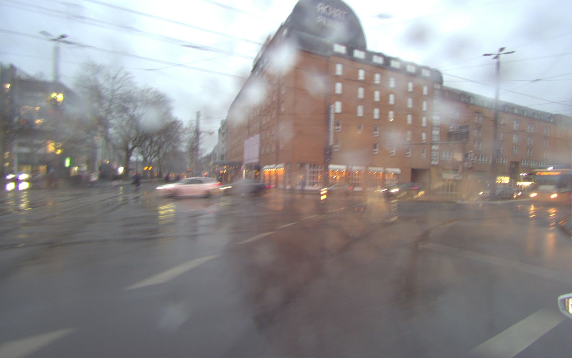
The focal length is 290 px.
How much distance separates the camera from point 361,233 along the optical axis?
787 centimetres

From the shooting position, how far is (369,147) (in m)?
47.9

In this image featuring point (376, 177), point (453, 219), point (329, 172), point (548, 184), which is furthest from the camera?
point (376, 177)

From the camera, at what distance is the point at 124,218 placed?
29.7ft

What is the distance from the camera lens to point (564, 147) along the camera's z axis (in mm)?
77618

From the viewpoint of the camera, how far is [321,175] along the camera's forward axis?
145 ft

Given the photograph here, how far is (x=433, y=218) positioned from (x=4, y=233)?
82.7 ft

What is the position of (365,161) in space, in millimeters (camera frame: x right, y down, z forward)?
(12476, -3070, 47483)

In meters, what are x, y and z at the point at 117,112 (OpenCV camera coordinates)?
(-28.07, -10.90, 48.30)

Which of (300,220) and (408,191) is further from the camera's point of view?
(408,191)

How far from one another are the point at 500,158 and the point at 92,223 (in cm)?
7852

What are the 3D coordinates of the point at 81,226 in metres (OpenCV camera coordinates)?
(-5.35, 1.12, 7.59)

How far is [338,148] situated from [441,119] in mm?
24836

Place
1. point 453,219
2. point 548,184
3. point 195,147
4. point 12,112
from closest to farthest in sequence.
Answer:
point 453,219, point 548,184, point 195,147, point 12,112

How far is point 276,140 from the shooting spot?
47.7 metres

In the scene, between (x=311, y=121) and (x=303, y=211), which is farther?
(x=311, y=121)

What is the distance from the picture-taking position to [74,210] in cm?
1034

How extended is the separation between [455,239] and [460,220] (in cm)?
464

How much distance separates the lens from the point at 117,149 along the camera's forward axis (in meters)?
59.6

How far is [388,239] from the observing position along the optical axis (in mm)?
7418

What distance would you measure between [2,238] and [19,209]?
543 cm

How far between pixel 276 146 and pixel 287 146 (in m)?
4.93

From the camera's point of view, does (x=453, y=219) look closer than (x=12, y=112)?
Yes
